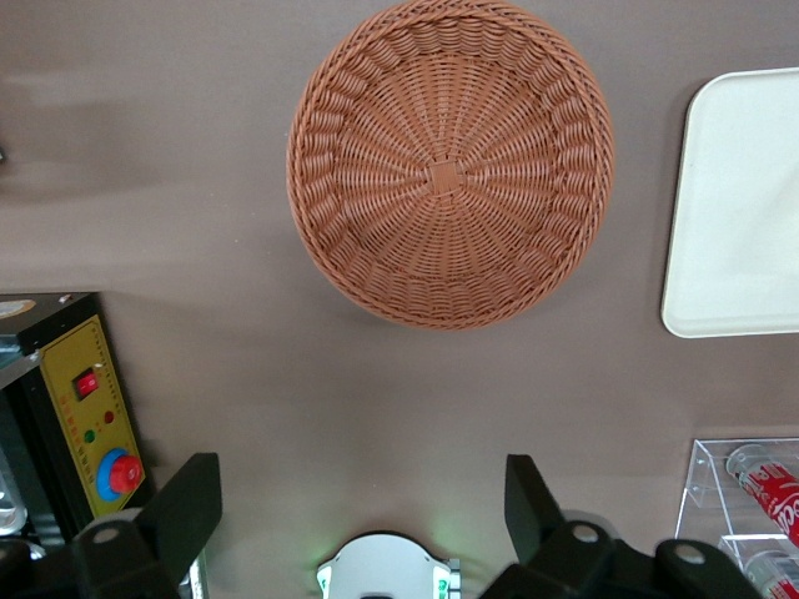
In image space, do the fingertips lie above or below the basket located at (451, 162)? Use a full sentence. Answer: In the image, the fingertips are below the basket located at (451, 162).
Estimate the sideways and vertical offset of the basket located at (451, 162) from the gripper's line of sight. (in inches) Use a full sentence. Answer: Before approaching the basket located at (451, 162), the arm must first move 2.4 in to the right and 5.4 in up.
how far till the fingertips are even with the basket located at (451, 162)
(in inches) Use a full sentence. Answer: Only counting the approach direction, the basket located at (451, 162) is forward of the fingertip plane by 13.1 in.
